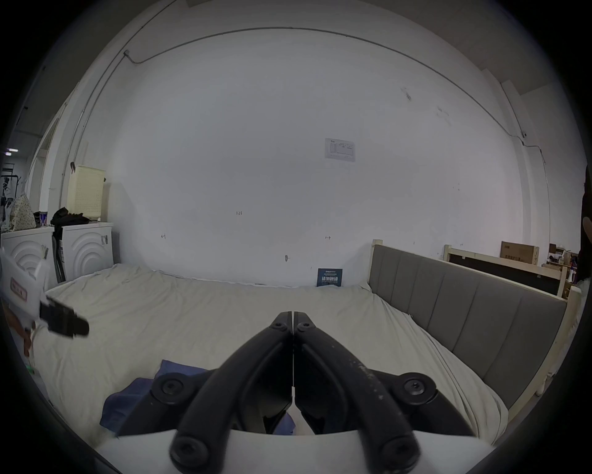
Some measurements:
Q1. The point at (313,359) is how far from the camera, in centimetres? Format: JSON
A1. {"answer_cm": 6.5}

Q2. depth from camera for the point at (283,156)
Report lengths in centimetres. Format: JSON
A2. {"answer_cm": 111.0}

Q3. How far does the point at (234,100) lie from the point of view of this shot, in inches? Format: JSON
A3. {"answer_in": 40.9}

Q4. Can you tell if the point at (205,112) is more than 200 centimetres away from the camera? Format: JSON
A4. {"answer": false}

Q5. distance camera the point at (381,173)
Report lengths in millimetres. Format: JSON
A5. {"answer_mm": 1154}

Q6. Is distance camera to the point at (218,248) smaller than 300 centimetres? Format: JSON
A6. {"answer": true}

